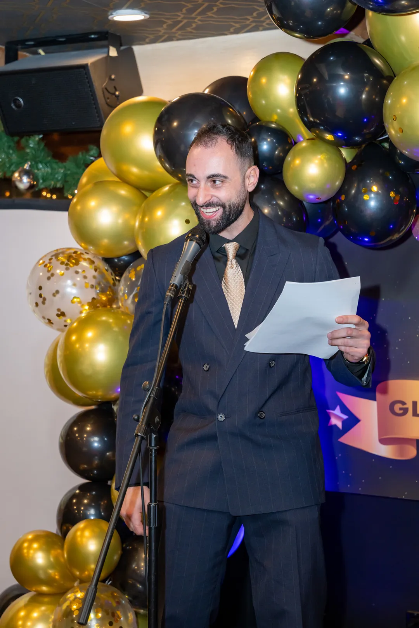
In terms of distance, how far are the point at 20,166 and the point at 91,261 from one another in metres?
1.05

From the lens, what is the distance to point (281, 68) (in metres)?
2.20

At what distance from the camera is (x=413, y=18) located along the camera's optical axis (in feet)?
5.93

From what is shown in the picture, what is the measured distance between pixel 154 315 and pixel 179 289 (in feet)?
1.18

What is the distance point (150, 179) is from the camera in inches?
96.9

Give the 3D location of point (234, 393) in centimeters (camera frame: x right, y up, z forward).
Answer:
(7, -21, 176)

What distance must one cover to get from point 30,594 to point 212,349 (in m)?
1.42

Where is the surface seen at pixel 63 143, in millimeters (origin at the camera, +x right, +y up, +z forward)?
(-756, 887, 3379)

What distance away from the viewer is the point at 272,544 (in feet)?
5.78

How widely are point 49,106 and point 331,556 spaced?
2438mm

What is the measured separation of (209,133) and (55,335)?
5.79 ft

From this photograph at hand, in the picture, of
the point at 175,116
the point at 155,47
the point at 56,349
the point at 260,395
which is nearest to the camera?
the point at 260,395

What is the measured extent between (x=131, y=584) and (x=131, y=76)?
2328mm

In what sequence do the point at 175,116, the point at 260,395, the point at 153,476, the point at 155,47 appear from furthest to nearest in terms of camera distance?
1. the point at 155,47
2. the point at 175,116
3. the point at 260,395
4. the point at 153,476

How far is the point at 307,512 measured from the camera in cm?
177

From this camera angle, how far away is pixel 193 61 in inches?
123

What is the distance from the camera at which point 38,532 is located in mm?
2584

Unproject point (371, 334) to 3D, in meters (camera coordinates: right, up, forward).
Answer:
(0.60, -0.08, 2.43)

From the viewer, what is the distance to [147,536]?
5.43ft

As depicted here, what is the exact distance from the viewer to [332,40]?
2145 millimetres

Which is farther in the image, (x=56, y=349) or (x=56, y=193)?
(x=56, y=193)

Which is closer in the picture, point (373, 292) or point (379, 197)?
point (379, 197)
